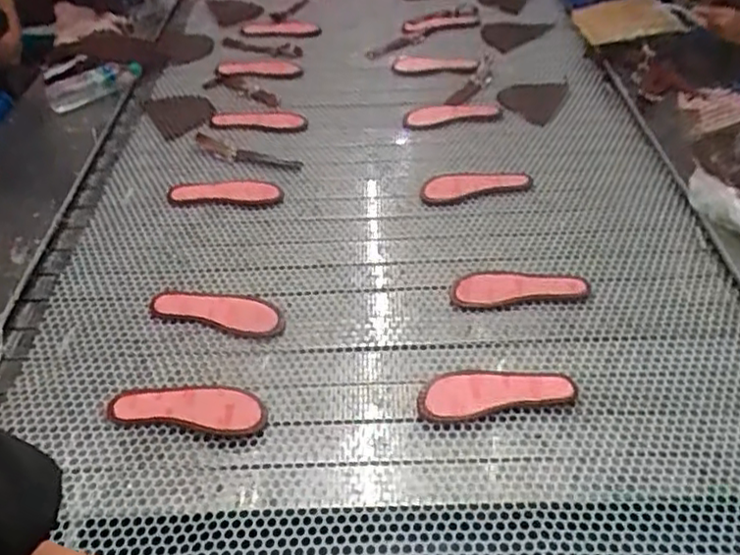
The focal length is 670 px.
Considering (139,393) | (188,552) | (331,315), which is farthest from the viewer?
(331,315)

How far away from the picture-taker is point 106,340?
1086mm

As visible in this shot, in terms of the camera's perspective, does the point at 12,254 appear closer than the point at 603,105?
Yes

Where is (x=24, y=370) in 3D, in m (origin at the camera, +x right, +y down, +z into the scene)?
(-0.529, 0.142, 1.033)

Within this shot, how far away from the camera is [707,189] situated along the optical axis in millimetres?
1119

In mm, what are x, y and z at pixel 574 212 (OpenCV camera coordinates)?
(379, -121, 1246)

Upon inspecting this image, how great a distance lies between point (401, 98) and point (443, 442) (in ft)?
2.87

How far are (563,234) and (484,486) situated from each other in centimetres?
50.5

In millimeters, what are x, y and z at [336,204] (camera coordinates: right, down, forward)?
(-66, -143, 1319)

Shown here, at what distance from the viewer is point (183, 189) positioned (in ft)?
4.49

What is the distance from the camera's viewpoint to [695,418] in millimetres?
933

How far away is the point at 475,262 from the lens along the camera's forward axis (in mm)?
1139

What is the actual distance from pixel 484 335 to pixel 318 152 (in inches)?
26.59

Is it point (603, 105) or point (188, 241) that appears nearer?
point (188, 241)

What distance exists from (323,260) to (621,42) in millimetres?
906

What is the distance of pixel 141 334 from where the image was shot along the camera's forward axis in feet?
3.58

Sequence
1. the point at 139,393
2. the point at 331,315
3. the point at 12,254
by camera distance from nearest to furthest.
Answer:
the point at 139,393, the point at 331,315, the point at 12,254

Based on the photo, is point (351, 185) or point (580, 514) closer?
point (580, 514)

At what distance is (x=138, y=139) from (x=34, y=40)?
0.62 m

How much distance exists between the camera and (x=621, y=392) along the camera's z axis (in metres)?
0.96

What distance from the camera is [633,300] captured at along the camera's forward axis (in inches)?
41.50

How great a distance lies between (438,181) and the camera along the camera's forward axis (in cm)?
126.7

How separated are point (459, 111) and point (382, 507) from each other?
0.88 metres
